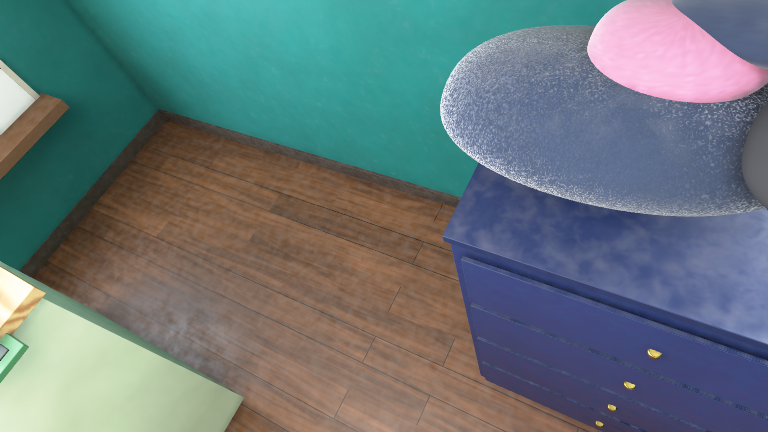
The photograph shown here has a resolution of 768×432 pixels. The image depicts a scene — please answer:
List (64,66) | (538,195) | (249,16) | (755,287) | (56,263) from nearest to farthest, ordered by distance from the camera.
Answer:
(755,287), (538,195), (249,16), (64,66), (56,263)

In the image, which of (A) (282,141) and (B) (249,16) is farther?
(A) (282,141)

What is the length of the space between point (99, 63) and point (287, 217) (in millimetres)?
1445

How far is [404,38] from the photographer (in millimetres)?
1733

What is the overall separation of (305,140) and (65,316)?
1585 millimetres

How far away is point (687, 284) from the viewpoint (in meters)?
0.929

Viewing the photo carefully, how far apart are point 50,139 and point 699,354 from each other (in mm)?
3148

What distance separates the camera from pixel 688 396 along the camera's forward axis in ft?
3.883

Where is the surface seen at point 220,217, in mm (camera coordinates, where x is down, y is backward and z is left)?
(9, -2853, 928)

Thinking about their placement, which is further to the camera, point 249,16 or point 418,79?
point 249,16

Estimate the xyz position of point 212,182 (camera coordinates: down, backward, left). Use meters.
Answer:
(-0.201, -3.010, 1.027)

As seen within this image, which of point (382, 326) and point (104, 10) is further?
point (104, 10)

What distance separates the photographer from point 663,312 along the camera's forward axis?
923 mm

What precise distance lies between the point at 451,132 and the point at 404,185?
1.565 m

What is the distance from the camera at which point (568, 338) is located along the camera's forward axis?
1.232m

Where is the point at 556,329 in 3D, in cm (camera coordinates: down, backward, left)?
(27.5, -121.9, -41.8)

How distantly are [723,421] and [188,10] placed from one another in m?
2.401

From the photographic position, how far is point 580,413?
177.9cm

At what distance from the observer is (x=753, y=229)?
3.133 ft

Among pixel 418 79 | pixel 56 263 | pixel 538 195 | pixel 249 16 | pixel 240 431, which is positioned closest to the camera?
pixel 538 195

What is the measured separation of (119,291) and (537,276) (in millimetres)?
2447

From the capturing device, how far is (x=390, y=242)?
2522mm

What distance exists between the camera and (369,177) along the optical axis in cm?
271.0
